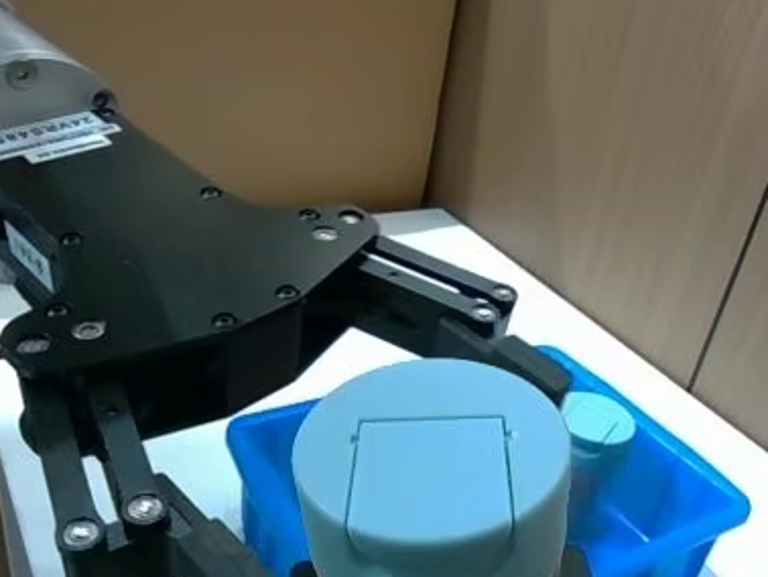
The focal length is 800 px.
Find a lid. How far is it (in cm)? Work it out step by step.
Pixel: (431, 464)
Edges: (299, 494), (565, 494)
Span in the image = 565 - 299 = 266 px
Physical span: about 4.1 cm
Depth = focal length * physical span / span in the image = 800 * 4.1 / 266 = 12.3 cm
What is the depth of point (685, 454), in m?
0.464
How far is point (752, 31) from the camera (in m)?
0.561
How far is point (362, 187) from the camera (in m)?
0.871
